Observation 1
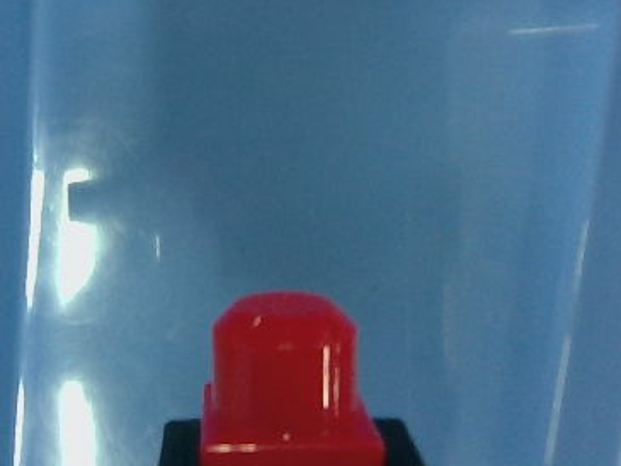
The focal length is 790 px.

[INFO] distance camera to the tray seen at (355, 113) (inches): 12.3
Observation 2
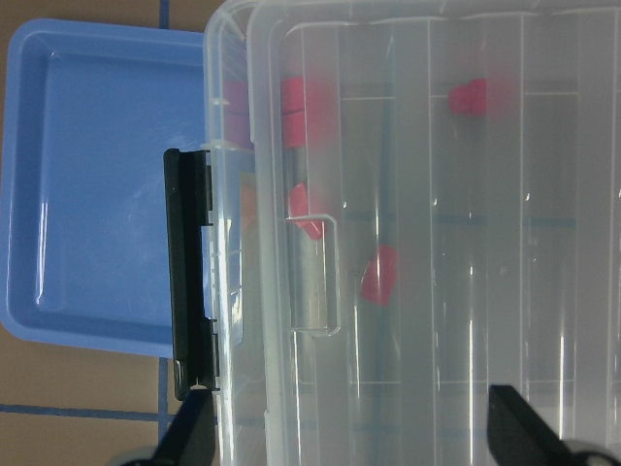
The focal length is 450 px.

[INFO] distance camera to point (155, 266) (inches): 19.3
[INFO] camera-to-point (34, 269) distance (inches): 19.3
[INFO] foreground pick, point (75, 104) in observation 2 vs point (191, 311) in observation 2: point (191, 311) in observation 2
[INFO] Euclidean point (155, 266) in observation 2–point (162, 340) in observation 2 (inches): 3.2
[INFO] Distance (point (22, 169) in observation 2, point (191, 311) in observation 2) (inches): 11.5
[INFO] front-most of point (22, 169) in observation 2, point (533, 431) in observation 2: point (533, 431) in observation 2
